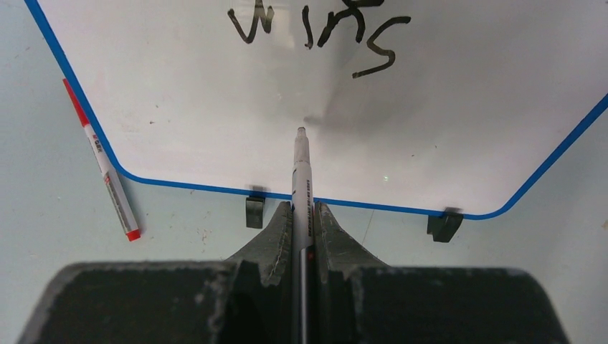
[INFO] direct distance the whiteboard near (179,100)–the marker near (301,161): 85mm
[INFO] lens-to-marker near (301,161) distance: 158mm
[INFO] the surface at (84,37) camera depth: 158mm
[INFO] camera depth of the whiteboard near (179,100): 183mm
